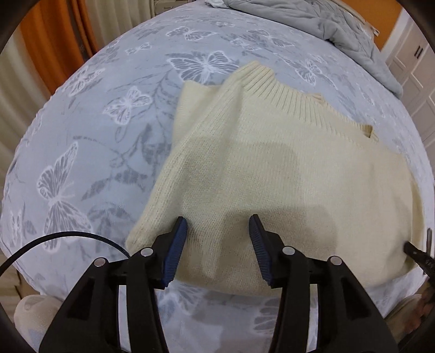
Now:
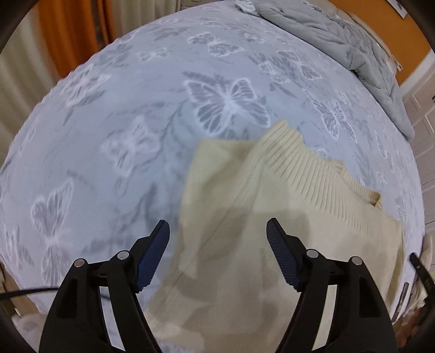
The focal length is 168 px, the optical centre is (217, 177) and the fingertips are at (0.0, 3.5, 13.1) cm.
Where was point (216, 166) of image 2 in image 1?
[198, 96]
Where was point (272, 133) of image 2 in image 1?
[244, 67]
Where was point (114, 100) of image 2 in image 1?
[110, 82]
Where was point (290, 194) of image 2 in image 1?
[269, 111]
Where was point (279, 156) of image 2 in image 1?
[254, 84]
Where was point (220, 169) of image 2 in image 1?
[203, 97]
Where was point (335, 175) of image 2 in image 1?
[316, 103]
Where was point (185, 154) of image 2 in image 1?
[173, 101]
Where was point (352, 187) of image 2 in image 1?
[339, 118]
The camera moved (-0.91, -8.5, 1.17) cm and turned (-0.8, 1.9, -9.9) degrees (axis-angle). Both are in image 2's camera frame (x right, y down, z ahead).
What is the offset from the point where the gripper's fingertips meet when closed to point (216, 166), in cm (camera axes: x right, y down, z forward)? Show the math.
Same point in image 1: (198, 96)
Lens distortion: too large to triangulate
Depth ≈ 16.1 cm
Right of the camera = (x − centre x) × depth ÷ focal length = (216 − 217) × 16.1 ÷ 168 = -0.1 cm
Down from the camera = (y − centre y) × depth ÷ focal length = (166 − 177) × 16.1 ÷ 168 = -1.1 cm
From the fingertips = (right, down, depth) − fingertips = (-0.1, -1.1, 16.1) − (0.0, 3.5, 13.1) = (-0.1, -4.6, 3.0) cm
Would closing now pinch that exact spot? no
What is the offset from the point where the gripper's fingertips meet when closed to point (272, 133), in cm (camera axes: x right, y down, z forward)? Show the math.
Same point in image 1: (244, 67)
Lens distortion: too large to triangulate
Depth ≈ 17.1 cm
Right of the camera ≈ 6.1 cm
Down from the camera ≈ -4.8 cm
From the fingertips = (right, down, depth) − fingertips = (6.1, -4.8, 17.1) − (0.0, 3.5, 13.1) = (6.1, -8.3, 4.0) cm
Would closing now pinch that exact spot? no
